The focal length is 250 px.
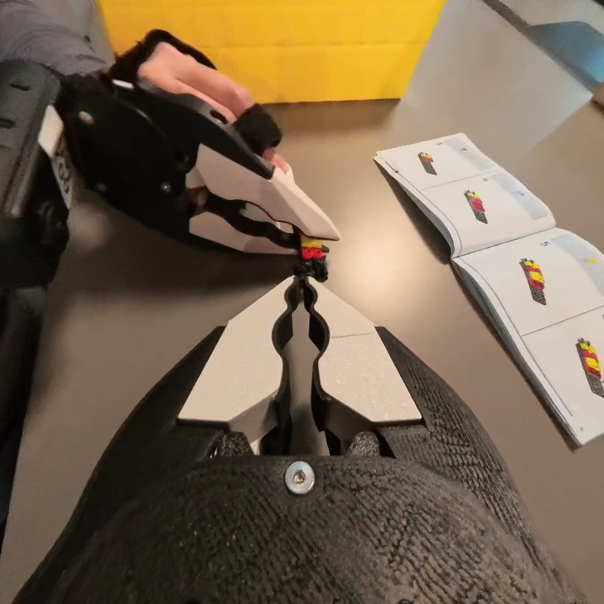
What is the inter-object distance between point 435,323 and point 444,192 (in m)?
0.12

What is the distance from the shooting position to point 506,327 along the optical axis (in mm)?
171

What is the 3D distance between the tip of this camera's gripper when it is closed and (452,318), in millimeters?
115

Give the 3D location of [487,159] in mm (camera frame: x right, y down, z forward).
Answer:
(180, -138, 245)

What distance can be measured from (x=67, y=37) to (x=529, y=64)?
20.02 inches

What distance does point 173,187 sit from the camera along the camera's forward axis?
15.3cm

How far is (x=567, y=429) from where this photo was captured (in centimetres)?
15.0

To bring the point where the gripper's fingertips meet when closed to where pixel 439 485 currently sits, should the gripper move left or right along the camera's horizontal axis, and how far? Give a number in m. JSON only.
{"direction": "right", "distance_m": 0.027}

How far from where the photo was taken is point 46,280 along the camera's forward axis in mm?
113

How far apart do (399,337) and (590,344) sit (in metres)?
0.13

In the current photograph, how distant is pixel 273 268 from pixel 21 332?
0.22 metres

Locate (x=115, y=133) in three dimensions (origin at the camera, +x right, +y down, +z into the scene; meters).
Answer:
(-0.096, -0.087, 0.130)

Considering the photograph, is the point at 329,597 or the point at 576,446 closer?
the point at 329,597

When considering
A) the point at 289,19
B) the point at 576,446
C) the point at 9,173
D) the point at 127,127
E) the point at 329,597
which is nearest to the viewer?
the point at 329,597

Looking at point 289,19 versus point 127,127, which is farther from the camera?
point 289,19

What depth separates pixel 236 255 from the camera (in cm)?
19.9

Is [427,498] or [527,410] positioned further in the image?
[527,410]

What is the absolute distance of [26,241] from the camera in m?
0.10

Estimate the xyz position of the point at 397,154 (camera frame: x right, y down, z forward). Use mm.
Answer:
(93, -144, 248)

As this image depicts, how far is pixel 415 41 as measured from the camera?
9.35 inches

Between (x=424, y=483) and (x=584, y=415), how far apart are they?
0.18m

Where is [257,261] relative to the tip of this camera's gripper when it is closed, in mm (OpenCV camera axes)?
(-35, -18, 44)

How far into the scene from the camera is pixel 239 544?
4.2 cm

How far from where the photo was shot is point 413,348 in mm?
172

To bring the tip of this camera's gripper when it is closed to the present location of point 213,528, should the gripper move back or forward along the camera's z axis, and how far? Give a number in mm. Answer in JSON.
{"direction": "back", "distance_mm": 110}

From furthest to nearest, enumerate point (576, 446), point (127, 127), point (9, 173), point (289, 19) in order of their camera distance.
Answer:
point (289, 19) → point (576, 446) → point (127, 127) → point (9, 173)

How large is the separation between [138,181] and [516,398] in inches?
10.58
